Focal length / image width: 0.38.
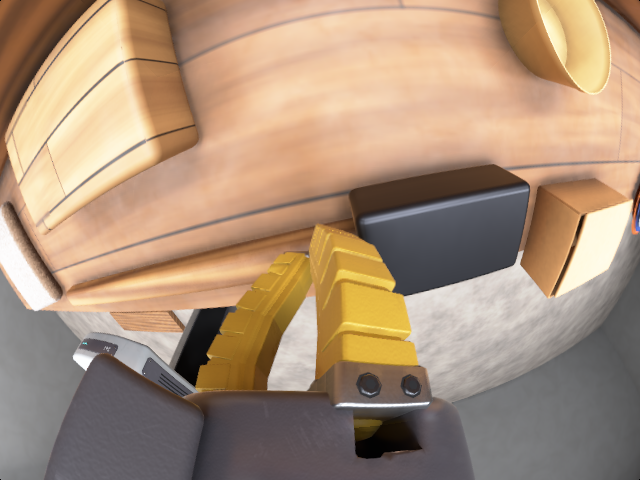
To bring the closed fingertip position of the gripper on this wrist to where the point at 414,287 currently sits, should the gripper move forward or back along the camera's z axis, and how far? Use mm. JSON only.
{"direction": "forward", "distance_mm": 19}

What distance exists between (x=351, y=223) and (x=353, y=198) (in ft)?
0.076

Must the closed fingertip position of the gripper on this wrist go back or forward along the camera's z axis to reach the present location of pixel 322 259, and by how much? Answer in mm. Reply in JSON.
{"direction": "back", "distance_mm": 58}

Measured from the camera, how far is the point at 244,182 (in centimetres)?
17.2

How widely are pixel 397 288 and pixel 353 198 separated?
0.227 ft

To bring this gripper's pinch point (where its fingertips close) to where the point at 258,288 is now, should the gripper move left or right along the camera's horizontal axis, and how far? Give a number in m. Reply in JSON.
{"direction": "left", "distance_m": 0.030}

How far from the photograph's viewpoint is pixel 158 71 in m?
0.097

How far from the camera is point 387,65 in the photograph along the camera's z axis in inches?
4.94

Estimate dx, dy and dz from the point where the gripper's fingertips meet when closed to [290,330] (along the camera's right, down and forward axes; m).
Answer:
(-0.207, 0.626, 1.463)

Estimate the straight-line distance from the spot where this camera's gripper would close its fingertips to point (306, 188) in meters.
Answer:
0.060

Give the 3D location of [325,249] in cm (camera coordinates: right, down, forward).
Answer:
(0.2, 0.3, 8.2)

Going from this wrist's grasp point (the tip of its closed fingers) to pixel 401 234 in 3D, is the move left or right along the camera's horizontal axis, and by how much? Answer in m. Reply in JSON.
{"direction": "right", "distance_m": 0.049}

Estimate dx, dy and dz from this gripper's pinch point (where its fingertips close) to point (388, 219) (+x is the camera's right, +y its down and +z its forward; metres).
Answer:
(0.039, -0.023, -0.009)

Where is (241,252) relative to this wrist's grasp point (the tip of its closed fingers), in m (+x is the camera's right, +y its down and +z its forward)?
(-0.060, -0.002, 0.038)

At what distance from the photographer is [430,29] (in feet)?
0.351

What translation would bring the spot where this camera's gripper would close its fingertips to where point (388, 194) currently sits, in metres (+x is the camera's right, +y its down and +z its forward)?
(0.044, -0.040, 0.006)

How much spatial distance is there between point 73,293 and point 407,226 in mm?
444

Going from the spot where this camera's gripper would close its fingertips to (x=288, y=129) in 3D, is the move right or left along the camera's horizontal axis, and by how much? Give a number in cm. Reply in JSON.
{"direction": "left", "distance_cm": 2.1}

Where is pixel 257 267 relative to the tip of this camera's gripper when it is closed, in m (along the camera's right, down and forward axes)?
(-0.046, 0.009, 0.035)

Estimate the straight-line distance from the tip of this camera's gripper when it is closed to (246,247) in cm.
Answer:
7.2
